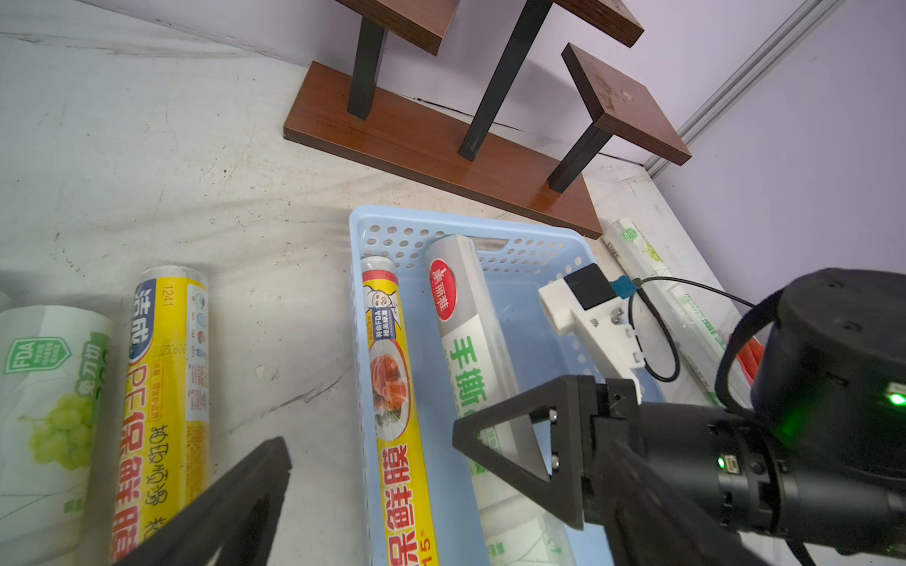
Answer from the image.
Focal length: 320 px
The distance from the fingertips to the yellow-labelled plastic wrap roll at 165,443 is 18 centimeters.
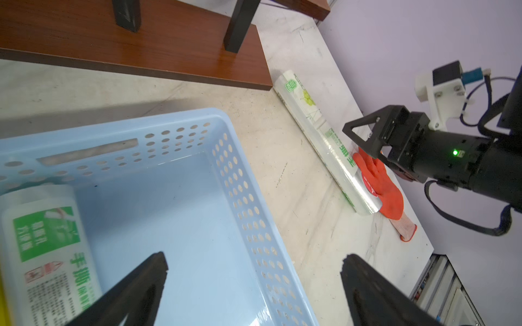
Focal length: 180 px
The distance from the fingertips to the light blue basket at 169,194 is 18 centimeters.
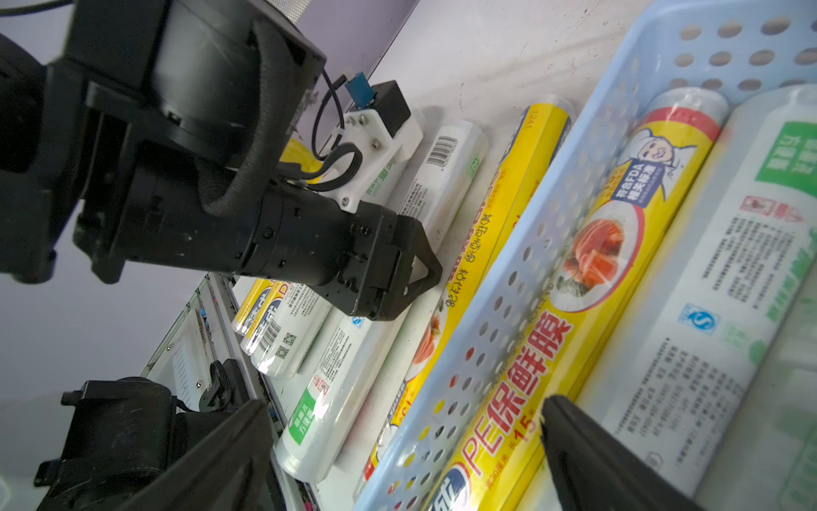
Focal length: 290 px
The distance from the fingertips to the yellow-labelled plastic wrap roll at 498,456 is 9 centimeters.
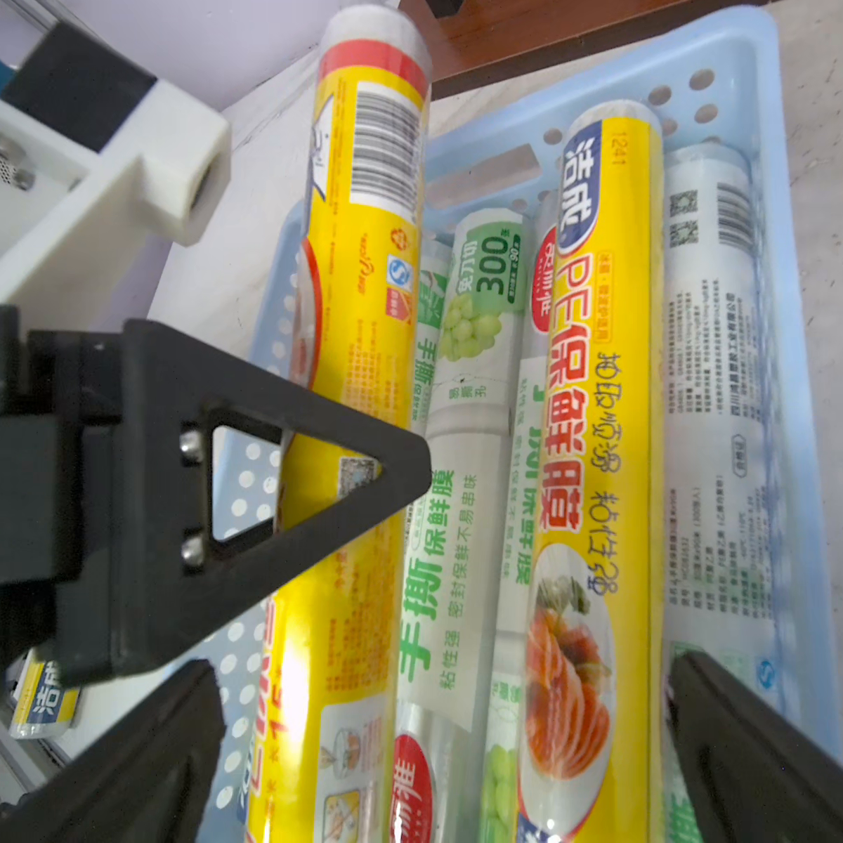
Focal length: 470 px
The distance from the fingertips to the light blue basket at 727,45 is 21 centimeters.
